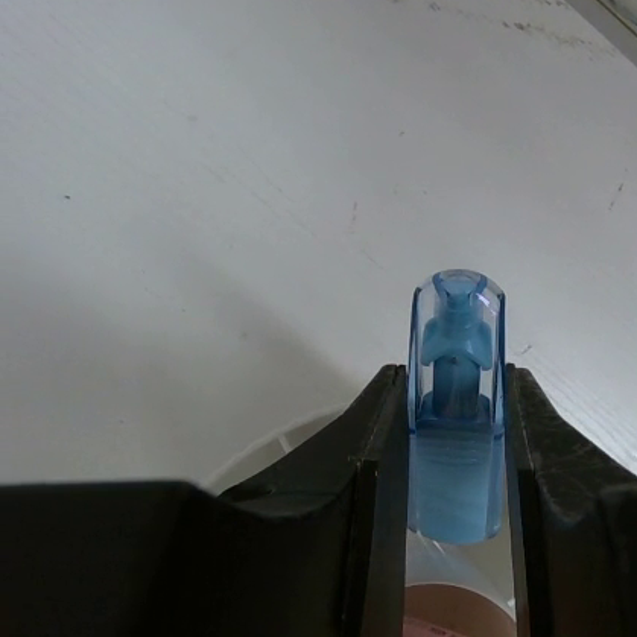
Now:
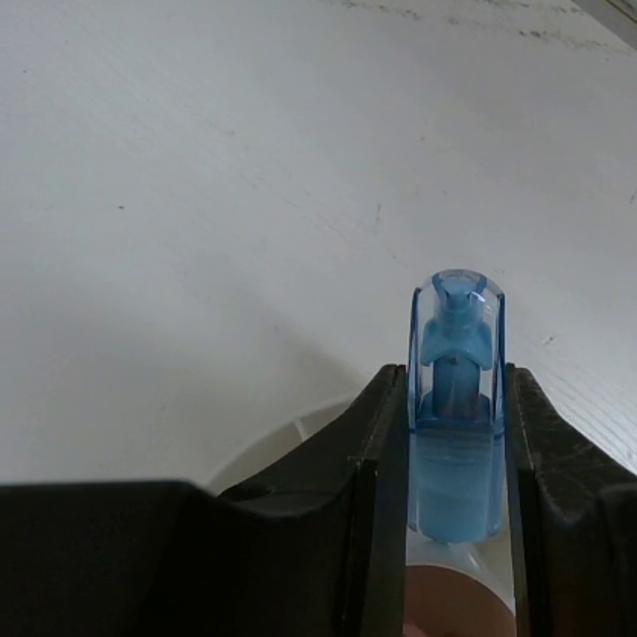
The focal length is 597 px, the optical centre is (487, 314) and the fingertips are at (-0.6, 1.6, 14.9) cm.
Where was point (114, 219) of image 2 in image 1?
[59, 210]
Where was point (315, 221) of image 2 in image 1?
[287, 217]
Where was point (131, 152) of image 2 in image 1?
[77, 135]
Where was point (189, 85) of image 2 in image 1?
[144, 61]
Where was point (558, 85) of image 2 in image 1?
[541, 83]
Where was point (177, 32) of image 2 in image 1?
out of view
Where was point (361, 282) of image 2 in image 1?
[337, 283]
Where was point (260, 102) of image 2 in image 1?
[225, 84]
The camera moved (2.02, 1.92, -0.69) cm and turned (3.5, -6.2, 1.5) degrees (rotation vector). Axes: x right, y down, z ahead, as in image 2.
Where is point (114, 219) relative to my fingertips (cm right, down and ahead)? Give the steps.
Match in image 1: (59, 210)
Lens distortion: small
With the camera's turn undone = (59, 210) rotated by (-3.5, 6.2, -1.5) degrees = (151, 262)
Shift in y = 262 - 219 = 43 px
Pixels from centre = 262 - 314 = -52 px
Depth = (focal length · move down - pixels from centre · move ahead) / shift = (597 · 1.92 - (-52) · (-0.69)) / 43 = (1146.24 - 35.88) / 43 = 1110.36 / 43 = 25.8 cm
Right of the camera ≈ -16.3 cm
Down from the camera ≈ -4.1 cm
From the fingertips = (right, down, depth) - fingertips = (-16.3, -4.1, 25.8) - (-0.6, 1.6, 14.9) = (-15.7, -5.7, 10.9) cm
Between the fingers? no
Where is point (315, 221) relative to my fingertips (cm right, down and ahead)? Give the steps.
Match in image 1: (287, 217)
Lens distortion: small
With the camera's turn undone = (287, 217) rotated by (-3.5, 6.2, -1.5) degrees = (356, 261)
Shift in x = 356 - 315 = 41 px
Pixels from centre = 356 - 487 = -131 px
Depth = (focal length · move right - pixels from centre · move ahead) / shift = (597 · 2.02 - (-131) · (-0.69)) / 41 = (1205.94 - 90.39) / 41 = 1115.55 / 41 = 27.2 cm
Right of the camera = (x - centre x) · depth / focal length = (315 - 487) · 27.2 / 597 = -7.8 cm
Down from the camera = (y - centre y) · depth / focal length = (221 - 314) · 27.2 / 597 = -4.2 cm
From the fingertips = (right, down, depth) - fingertips = (-7.8, -4.2, 27.2) - (-0.6, 1.6, 14.9) = (-7.2, -5.8, 12.3) cm
Between the fingers? no
